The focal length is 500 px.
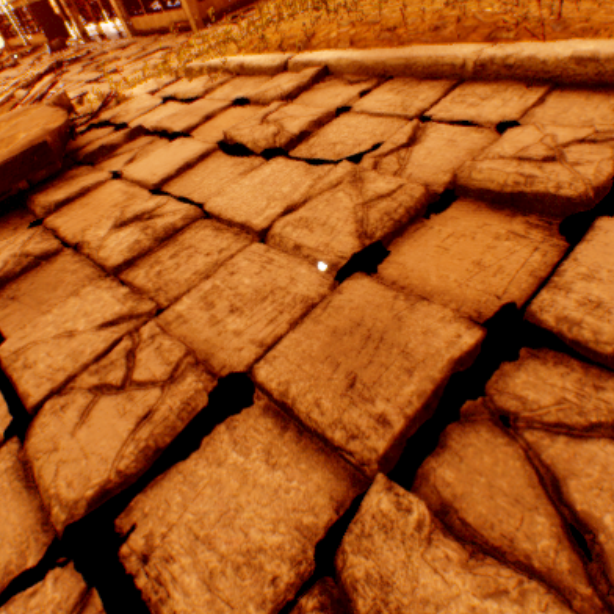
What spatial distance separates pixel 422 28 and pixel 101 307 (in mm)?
4578

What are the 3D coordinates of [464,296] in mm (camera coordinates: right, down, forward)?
(735, -60, 2376)

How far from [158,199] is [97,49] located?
1977 cm

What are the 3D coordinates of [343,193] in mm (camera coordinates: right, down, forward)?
(237, -745, 3174)

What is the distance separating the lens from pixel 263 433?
2.17 meters

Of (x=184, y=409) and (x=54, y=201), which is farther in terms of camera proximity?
(x=54, y=201)

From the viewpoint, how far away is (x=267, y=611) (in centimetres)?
170

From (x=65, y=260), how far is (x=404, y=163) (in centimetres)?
271

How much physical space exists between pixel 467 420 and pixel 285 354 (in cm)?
84

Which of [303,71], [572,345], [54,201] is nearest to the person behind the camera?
[572,345]

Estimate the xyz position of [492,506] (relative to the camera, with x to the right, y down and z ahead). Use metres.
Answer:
(0.58, 0.61, 1.70)

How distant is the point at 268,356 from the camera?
240cm

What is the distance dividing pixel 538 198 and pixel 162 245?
98.3 inches

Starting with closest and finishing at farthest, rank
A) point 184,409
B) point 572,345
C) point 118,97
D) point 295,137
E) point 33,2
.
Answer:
point 572,345 < point 184,409 < point 295,137 < point 118,97 < point 33,2

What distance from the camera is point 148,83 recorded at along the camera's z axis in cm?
778

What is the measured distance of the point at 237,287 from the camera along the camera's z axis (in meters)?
2.90

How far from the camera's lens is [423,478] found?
1.84m

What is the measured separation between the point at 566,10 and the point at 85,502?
5.84 meters

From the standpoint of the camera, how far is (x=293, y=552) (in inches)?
70.9

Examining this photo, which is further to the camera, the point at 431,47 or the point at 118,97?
the point at 118,97

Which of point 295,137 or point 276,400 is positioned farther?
point 295,137

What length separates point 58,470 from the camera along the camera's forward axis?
225 centimetres

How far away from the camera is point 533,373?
1.99m
